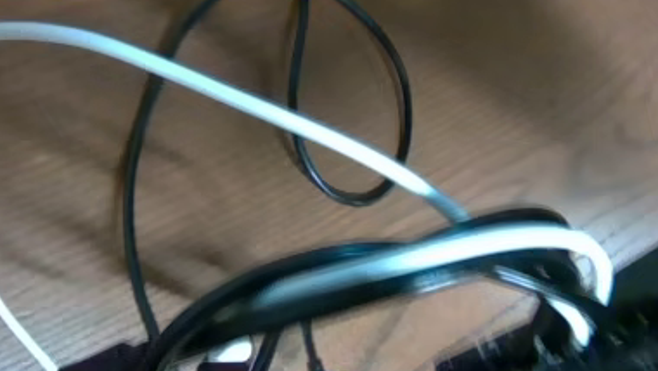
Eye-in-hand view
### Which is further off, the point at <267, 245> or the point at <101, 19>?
point at <267, 245>

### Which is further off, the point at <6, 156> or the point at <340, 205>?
point at <340, 205>

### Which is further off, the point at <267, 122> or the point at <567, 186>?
point at <567, 186>

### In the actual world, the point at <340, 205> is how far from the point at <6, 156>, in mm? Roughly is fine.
158

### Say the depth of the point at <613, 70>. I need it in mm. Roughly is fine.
465

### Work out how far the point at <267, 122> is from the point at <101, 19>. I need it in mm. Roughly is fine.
86

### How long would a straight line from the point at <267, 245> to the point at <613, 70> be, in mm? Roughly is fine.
344

